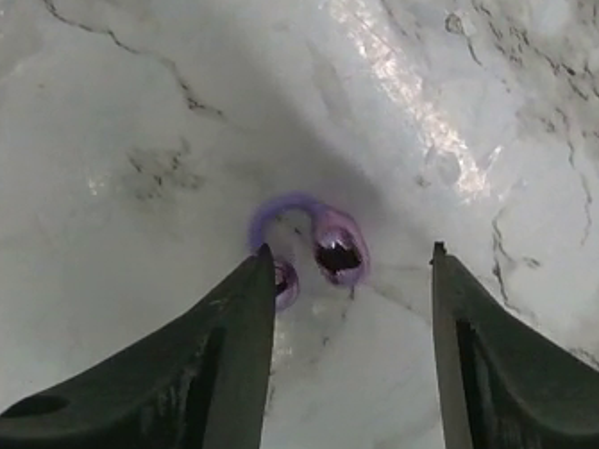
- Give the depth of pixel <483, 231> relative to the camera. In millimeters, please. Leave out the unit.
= 175
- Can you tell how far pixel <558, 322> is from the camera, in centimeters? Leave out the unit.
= 18.9
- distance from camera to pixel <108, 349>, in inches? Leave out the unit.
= 6.8
